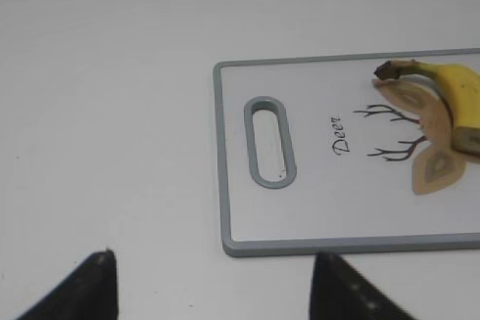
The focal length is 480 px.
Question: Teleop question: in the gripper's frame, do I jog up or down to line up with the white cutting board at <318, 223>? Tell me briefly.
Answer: Move down.

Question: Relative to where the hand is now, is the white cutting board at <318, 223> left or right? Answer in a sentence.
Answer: Aligning the TCP with the white cutting board at <318, 223> requires a shift to the right.

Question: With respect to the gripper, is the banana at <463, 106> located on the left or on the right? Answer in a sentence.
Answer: From the hand's current position, the banana at <463, 106> is to the right.

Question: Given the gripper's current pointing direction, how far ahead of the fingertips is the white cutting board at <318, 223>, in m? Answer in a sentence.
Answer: The forward offset of the white cutting board at <318, 223> from the gripper's fingertips along the approach axis is 0.239 metres.

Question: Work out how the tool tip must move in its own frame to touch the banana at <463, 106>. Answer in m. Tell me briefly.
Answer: Shift 0.218 metres right, 0.030 metres down and 0.306 metres forward.

